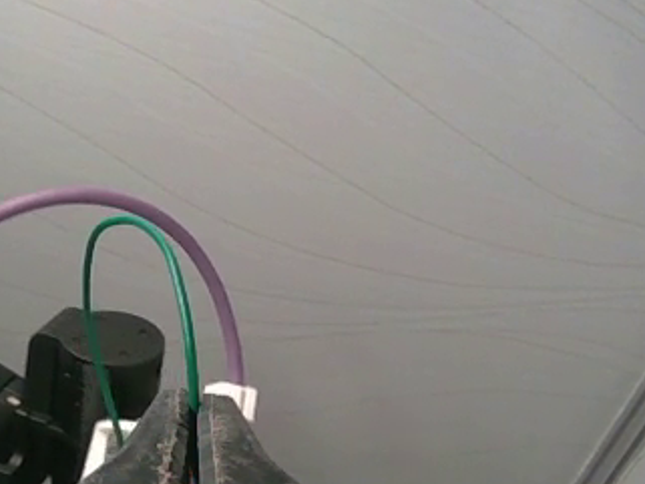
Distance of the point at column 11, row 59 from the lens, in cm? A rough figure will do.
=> 68 cm
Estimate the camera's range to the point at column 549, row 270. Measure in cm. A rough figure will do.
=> 87 cm
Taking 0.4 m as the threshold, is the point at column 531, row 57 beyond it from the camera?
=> yes
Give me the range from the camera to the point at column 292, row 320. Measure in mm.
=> 843 mm
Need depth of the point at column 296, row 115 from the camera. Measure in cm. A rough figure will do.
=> 75 cm
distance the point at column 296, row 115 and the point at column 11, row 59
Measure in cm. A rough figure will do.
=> 26 cm
